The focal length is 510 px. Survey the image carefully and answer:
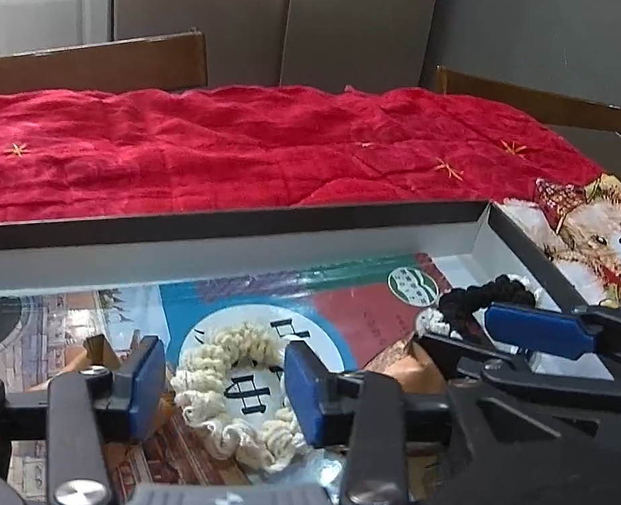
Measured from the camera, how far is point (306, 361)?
123mm

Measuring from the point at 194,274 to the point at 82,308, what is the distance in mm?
58

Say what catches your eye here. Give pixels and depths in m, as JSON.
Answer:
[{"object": "shallow black box", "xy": [208, 221], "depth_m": 0.241}, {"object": "red teddy-bear quilt", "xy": [169, 150], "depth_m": 0.349}, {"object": "cream crocheted scrunchie", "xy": [216, 358], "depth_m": 0.194}]

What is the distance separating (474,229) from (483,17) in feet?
3.982

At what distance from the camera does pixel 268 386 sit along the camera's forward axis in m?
0.206

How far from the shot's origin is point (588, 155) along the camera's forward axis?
0.574 m

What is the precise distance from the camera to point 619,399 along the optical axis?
12.3 cm

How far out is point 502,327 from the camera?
0.203 meters

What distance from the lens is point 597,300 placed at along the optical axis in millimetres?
305

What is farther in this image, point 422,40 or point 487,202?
point 422,40

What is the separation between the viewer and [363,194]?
358 mm

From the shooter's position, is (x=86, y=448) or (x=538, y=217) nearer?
(x=86, y=448)

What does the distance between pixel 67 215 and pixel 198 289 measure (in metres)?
0.110

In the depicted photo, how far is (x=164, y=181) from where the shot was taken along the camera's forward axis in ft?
1.062

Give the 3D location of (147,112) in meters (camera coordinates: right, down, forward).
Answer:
(-0.140, -0.122, 0.408)

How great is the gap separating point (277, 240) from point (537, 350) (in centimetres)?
13.9

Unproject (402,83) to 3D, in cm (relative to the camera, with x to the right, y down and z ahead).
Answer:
(29.3, -50.8, 146.1)

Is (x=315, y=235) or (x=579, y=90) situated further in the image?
(x=579, y=90)
